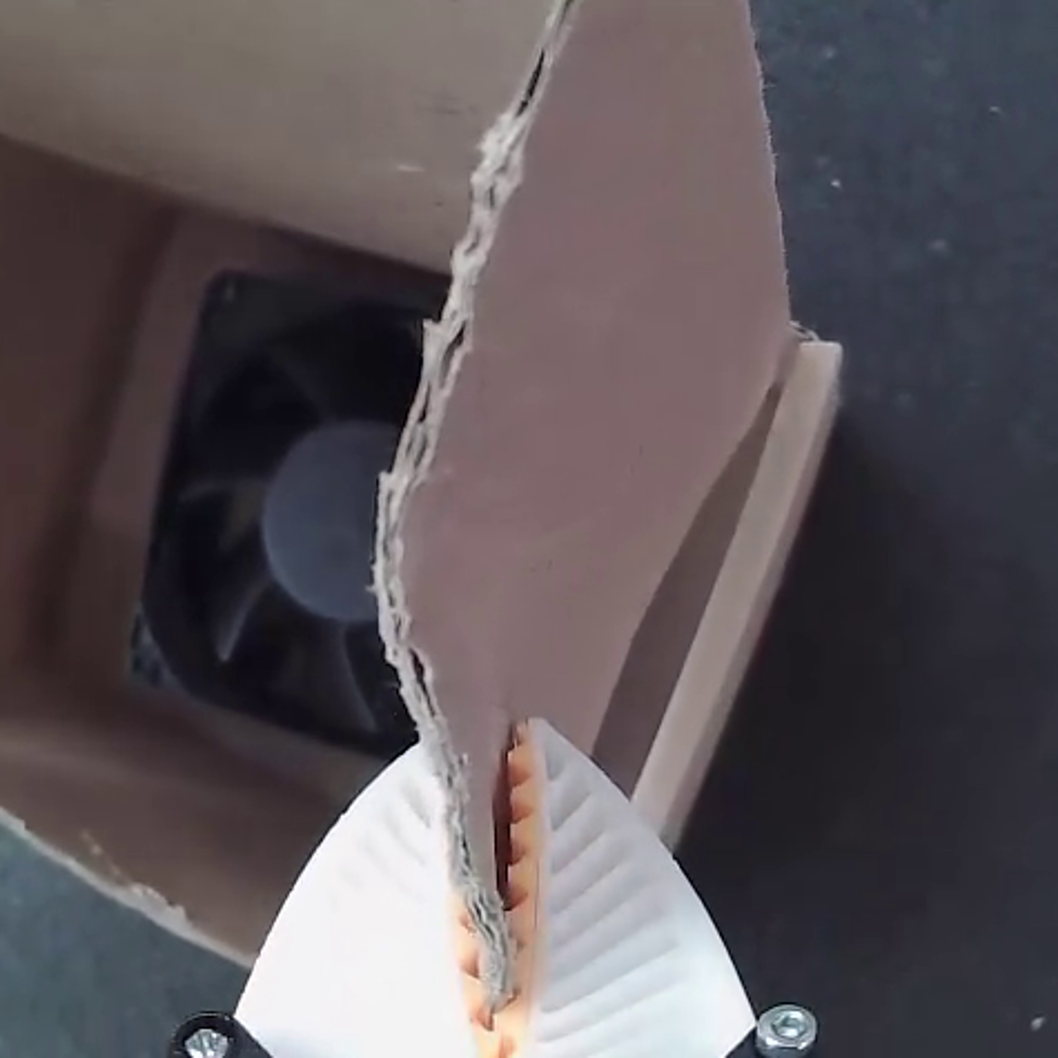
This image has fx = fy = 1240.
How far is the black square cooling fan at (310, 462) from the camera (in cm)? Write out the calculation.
Actual span: about 9.2 cm
Edge pixels: (267, 720), (339, 296)
Span in the image = sqrt((339 - 267)^2 + (720 - 296)^2) = 430 px
Depth = focal length * actual span / span in the image = 1240 * 9.2 / 430 = 26.5 cm
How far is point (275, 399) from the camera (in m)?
0.26
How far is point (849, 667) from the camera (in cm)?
25.0
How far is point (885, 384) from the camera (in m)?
0.25
